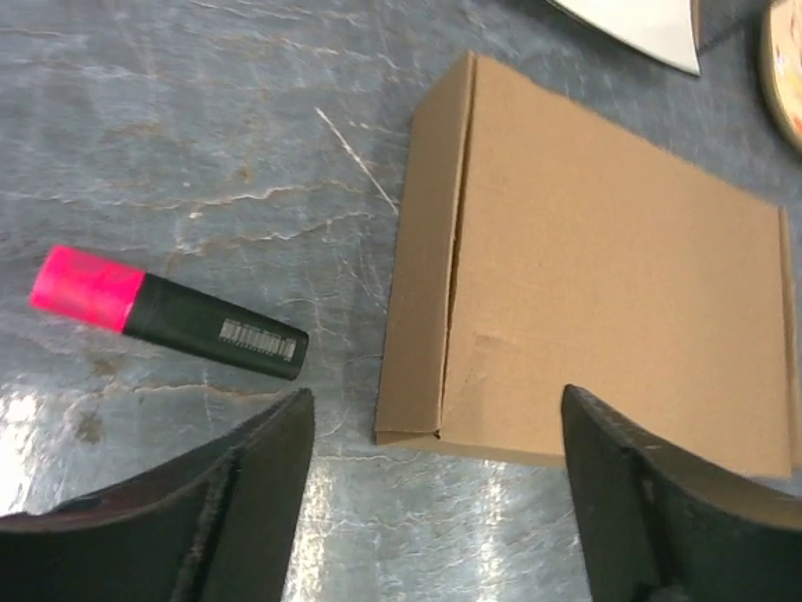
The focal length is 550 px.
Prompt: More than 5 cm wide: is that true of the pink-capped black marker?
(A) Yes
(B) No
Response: (B)

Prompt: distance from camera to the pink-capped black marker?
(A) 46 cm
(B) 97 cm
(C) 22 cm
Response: (C)

